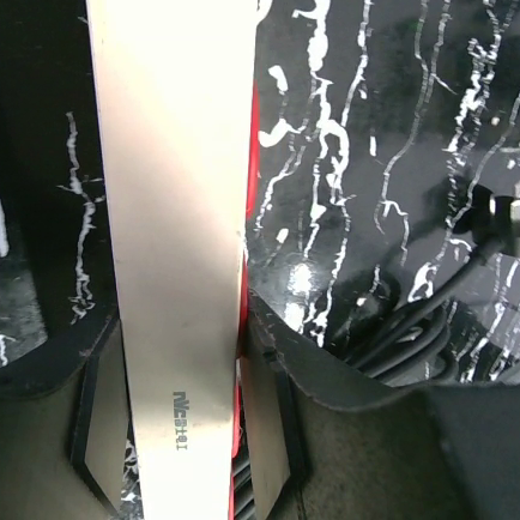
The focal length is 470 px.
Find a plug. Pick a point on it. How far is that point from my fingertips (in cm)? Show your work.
Where the fingertips would meet: at (188, 297), depth ≈ 14.9 cm
Plug: at (511, 221), depth ≈ 27.6 cm
Ahead = object depth − fingertip depth = 27.6 − 14.9 = 12.7 cm
Right of the fingertips ≈ 19.1 cm
Down from the fingertips ≈ -2.9 cm
Distance = √(ahead² + right² + down²) = √(12.7² + 19.1² + (-2.9)²) = 23.1 cm
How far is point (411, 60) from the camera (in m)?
0.202
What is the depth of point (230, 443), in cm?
13.4
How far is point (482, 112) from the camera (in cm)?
25.0
